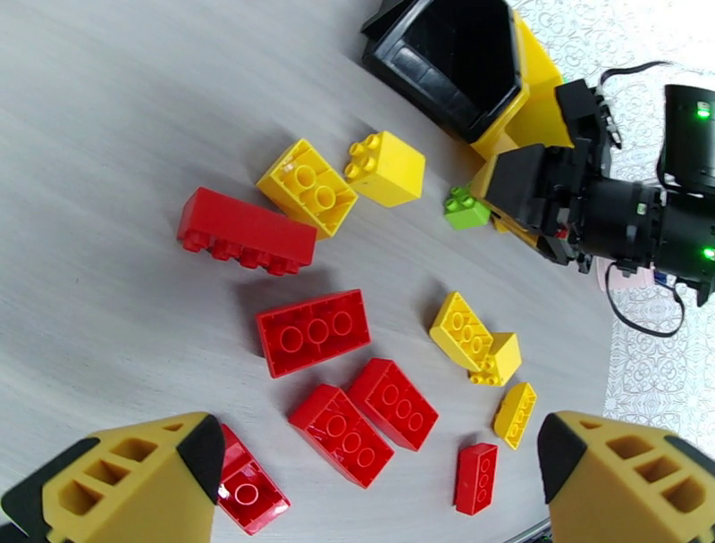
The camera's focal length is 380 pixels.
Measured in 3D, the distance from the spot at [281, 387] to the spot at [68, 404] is 0.119 meters.
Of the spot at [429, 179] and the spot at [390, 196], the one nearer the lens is the spot at [390, 196].
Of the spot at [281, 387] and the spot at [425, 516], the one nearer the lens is the spot at [281, 387].
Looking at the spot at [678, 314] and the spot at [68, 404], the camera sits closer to the spot at [68, 404].
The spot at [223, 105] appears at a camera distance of 0.189 meters.
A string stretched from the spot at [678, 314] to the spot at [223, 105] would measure 0.892 meters.
